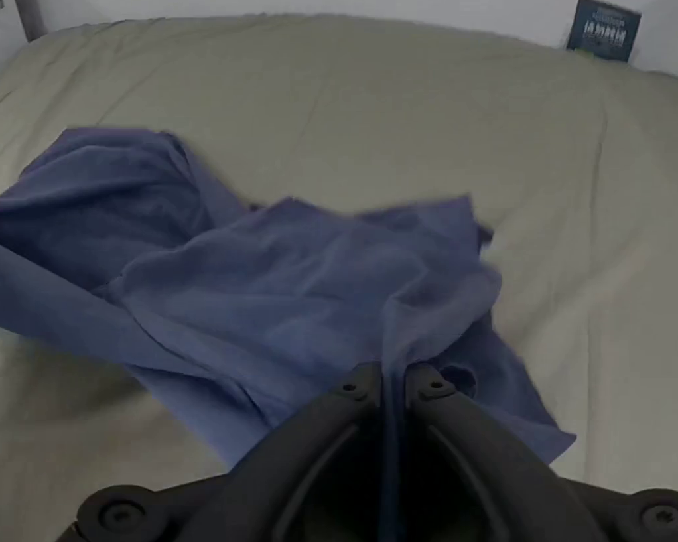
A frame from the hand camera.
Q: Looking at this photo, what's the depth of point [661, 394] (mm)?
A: 206
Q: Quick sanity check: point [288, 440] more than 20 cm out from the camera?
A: no
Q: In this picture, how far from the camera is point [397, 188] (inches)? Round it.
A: 14
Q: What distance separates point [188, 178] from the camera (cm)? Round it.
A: 34
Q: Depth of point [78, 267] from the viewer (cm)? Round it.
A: 27
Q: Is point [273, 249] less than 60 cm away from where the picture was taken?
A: yes
